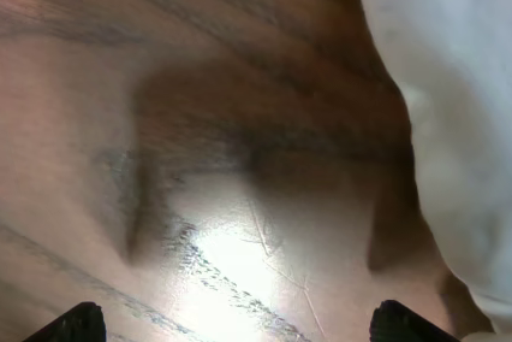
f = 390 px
(1) Vertical offset of the white garment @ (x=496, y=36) w.r.t. gripper axis, end-effector frame.
[A] down: 0.064 metres
[B] up: 0.064 metres
Solution: B
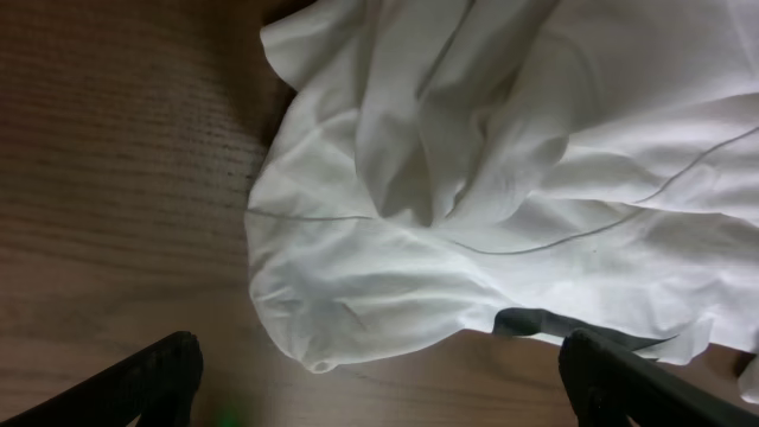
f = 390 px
(2) Vertical offset of the white garment @ (x=512, y=166) w.r.t. gripper axis, end-effector frame.
[A] down: 0.047 metres
[B] up: 0.047 metres
Solution: B
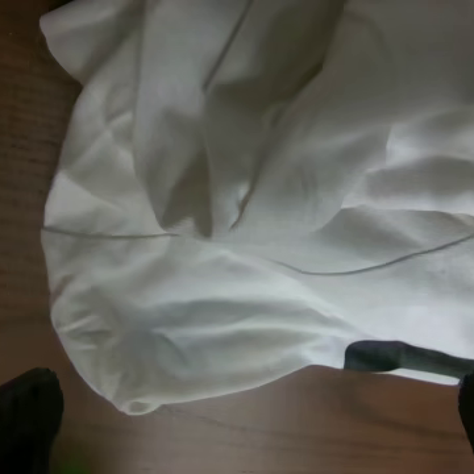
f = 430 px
(3) Vertical offset of the white garment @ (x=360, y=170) w.r.t. gripper axis, end-effector frame.
[A] down: 0.047 metres
[B] up: 0.047 metres
Solution: B
